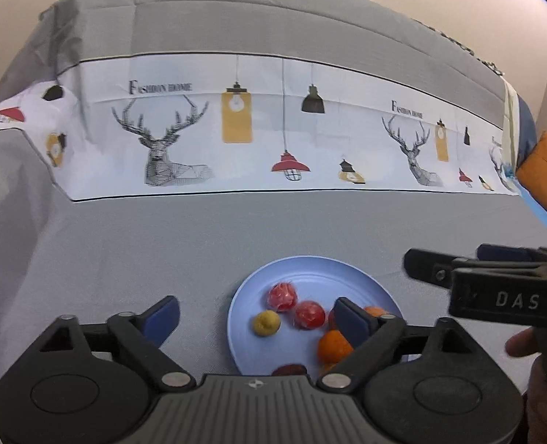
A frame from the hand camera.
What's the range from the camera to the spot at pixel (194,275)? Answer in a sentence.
In camera coordinates, the spot at pixel (194,275) has a depth of 30.9 cm.
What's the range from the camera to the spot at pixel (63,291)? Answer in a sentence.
In camera coordinates, the spot at pixel (63,291) has a depth of 24.3 cm.
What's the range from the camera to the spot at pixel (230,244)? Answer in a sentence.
In camera coordinates, the spot at pixel (230,244) has a depth of 36.0 cm.
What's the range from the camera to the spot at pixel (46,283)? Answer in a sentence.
In camera coordinates, the spot at pixel (46,283) has a depth of 24.1 cm.
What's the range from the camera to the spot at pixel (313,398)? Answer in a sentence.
In camera coordinates, the spot at pixel (313,398) has a depth of 5.3 cm.
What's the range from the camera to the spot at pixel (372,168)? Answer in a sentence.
In camera coordinates, the spot at pixel (372,168) has a depth of 59.7 cm.
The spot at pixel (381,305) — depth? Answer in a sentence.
In this image, the depth of the spot at pixel (381,305) is roughly 29.8 cm.
